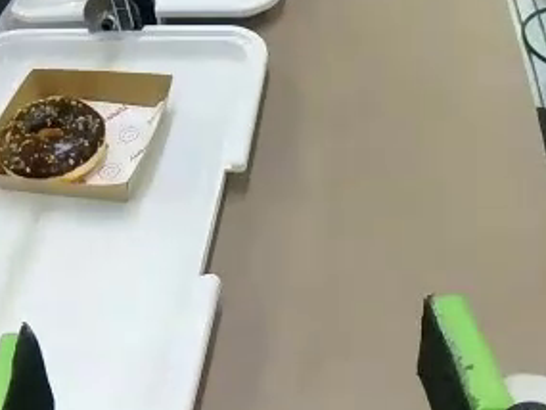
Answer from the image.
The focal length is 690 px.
**how far away is pixel (x=374, y=297) from the camera in this shot
Round it. Reply in plain English.**
It's 0.48m away.

**how far away is pixel (x=173, y=159) from the camera in this shot
Round it. Reply in plain English.**
It's 0.56m away.

**how far away is pixel (x=129, y=280) from the camera in this shot
Round it. Reply in plain English.**
It's 0.49m away.

**how far away is pixel (x=175, y=16) from the camera in this shot
Round it. Reply in plain English.**
It's 0.67m away.

**how far away is pixel (x=75, y=326) from the camera in this shot
Round it. Reply in plain English.**
It's 0.46m away.

**how far away is pixel (x=263, y=341) from the camera in this shot
Round it. Reply in plain English.**
It's 0.46m away.

